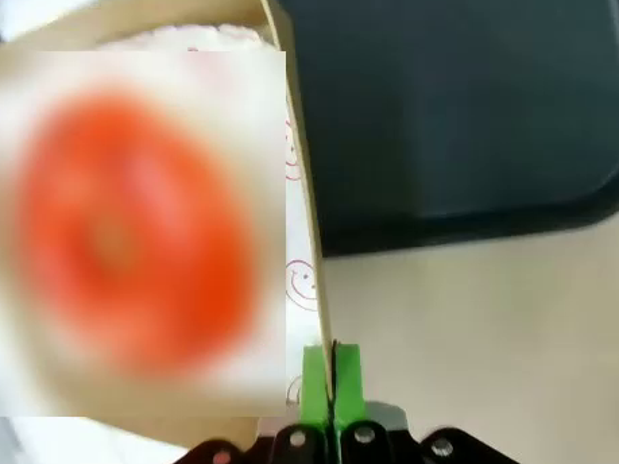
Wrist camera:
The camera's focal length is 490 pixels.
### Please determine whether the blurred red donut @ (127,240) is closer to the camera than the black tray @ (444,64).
Yes.

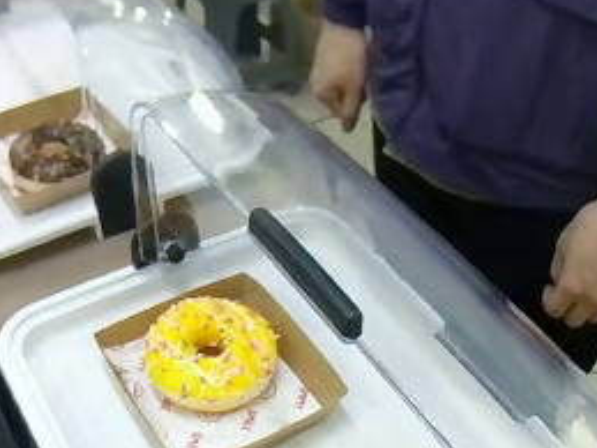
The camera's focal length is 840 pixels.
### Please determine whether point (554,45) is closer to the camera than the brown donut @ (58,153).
Yes.

